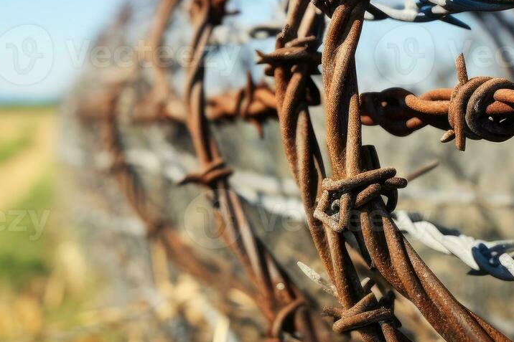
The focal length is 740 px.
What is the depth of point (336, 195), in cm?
26.5
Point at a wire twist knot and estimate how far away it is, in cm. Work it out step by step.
Location: (477, 110)
Endpoints: (458, 56), (494, 143)
Apparent span = sqrt((494 - 458)^2 + (143 - 56)^2) = 94 px
Real span ≈ 3.2 cm
Depth = focal length * real span / apparent span = 740 * 3.2 / 94 = 25.2 cm
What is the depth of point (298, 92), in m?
0.284
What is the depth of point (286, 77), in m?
0.288
